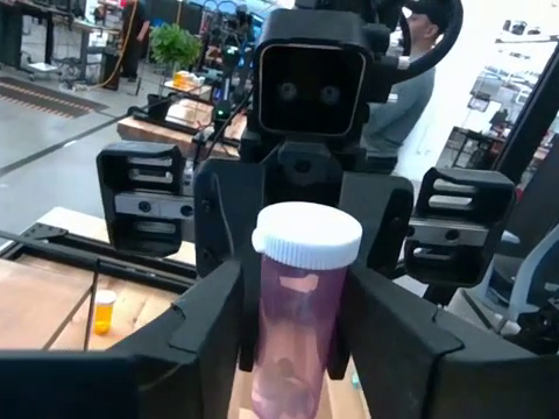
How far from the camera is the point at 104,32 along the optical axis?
4846mm

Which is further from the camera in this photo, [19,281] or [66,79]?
[66,79]

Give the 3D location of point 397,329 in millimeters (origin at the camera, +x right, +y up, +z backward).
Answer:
(22, -23, -73)

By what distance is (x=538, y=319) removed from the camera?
0.77 metres

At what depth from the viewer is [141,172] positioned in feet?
0.62

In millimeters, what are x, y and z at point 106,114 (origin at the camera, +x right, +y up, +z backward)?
(-2015, 1104, -4296)

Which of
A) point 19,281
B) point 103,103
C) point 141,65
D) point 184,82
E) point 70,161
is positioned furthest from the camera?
point 141,65

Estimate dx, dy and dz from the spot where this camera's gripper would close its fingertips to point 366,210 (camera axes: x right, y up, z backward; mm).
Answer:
(31, 20, -52)

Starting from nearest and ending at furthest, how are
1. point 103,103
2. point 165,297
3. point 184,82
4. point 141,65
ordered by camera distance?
1. point 165,297
2. point 184,82
3. point 103,103
4. point 141,65

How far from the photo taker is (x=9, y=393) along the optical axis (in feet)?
0.11

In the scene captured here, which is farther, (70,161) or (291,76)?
(70,161)

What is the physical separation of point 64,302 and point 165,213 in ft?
0.85

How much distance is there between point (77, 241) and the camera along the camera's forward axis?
2.239ft

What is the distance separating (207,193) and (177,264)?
1.911 ft

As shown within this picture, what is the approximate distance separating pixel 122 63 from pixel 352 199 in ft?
18.66

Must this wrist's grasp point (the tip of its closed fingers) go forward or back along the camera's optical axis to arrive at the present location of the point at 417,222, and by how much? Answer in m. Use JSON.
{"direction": "forward", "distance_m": 0.070}

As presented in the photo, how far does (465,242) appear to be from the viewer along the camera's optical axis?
0.17 meters

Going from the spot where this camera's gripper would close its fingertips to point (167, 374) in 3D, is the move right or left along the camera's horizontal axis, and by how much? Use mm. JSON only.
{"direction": "left", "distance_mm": 18}

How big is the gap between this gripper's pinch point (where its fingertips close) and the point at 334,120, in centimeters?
9.9

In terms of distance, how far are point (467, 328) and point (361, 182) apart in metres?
0.11

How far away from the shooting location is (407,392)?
0.228ft

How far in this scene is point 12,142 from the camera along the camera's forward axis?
2.94 m

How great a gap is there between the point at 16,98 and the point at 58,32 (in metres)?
1.53

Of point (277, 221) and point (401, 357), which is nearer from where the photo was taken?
point (401, 357)

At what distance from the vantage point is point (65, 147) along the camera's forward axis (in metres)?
3.17

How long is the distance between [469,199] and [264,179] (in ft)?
0.32

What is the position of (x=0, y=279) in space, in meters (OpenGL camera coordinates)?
(-0.286, -0.072, -0.371)
